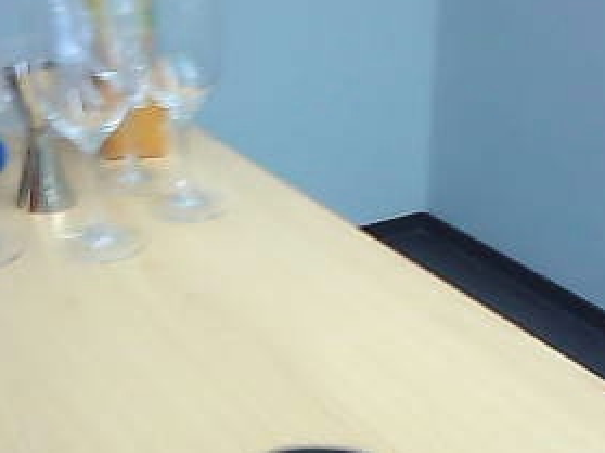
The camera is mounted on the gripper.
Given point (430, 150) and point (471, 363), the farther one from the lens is point (430, 150).
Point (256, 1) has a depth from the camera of 2.22 m.
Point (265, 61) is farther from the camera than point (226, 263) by 1.45 m.
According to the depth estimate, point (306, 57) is 2.34 m from the camera.
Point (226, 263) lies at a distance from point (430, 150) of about 1.90 m.
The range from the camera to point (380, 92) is 2.51 m.
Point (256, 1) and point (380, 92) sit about 0.44 m from each other.
